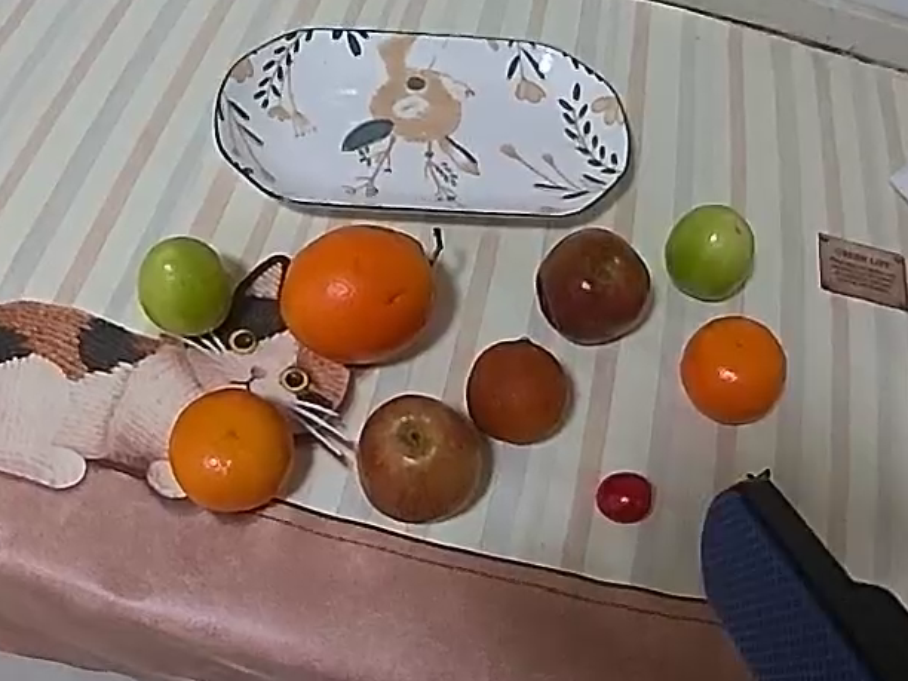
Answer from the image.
From the camera's own point of view, is the calico cat toy toward its right or left?
A. right
B. left
B
If someone viewed this photo upside down, would the green apple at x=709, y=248 look higher than the dark brownish fruit at x=422, y=456 to them?
A. no
B. yes
A
Where should a text box go to avoid covering the green apple, right or left?
A. right
B. left
B
If the calico cat toy tows the dark brownish fruit at x=422, y=456 behind it, which way is the pair heading in the image, left or right?
A. left
B. right
A
Is the green apple farther from the left or right edge of the photo?
A. left
B. right
A
